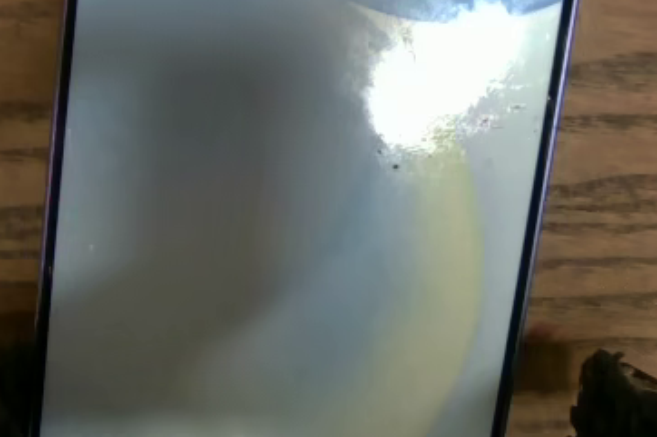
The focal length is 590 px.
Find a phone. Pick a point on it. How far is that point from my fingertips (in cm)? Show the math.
Where the fingertips would meet: at (305, 389), depth ~ 9.5 cm
Phone: at (320, 0), depth ~ 9.3 cm
Forward = object depth - fingertip depth = 9.3 - 9.5 = -0.2 cm
Right of the fingertips ~ 0.2 cm
Down from the fingertips ~ -6.2 cm
Total distance = sqrt(forward**2 + right**2 + down**2) = sqrt((-0.2)**2 + 0.2**2 + (-6.2)**2) = 6.2 cm
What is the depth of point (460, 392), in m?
0.10
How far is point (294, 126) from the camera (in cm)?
9.4
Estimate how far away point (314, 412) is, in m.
0.10
